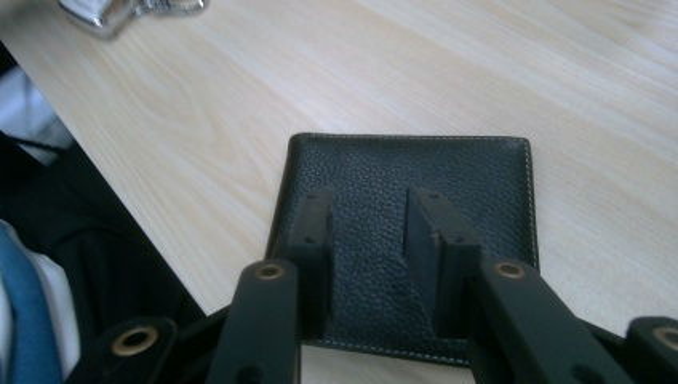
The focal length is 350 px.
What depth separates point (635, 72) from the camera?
0.547 feet

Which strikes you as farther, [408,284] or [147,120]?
[147,120]

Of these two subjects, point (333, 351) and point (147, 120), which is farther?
point (147, 120)

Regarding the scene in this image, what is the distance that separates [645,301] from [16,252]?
1.114 ft

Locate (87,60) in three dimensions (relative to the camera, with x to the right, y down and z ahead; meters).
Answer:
(-0.190, -0.100, 0.261)

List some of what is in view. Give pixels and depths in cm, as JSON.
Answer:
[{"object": "wallet", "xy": [408, 164], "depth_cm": 16.1}]

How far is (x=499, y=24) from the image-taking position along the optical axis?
7.62 inches

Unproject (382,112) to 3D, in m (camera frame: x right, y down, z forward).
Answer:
(0.024, -0.043, 0.189)

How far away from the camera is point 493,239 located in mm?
142

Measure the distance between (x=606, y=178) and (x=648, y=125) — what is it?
3.3 cm

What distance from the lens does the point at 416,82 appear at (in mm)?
191

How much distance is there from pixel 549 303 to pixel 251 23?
0.243 metres

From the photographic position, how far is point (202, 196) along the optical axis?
7.66 inches

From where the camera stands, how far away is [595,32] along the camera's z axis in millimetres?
179

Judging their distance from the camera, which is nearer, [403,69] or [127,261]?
[403,69]

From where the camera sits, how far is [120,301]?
0.771ft

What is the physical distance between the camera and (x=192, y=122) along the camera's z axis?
21.6 centimetres

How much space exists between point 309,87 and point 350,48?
0.116 ft
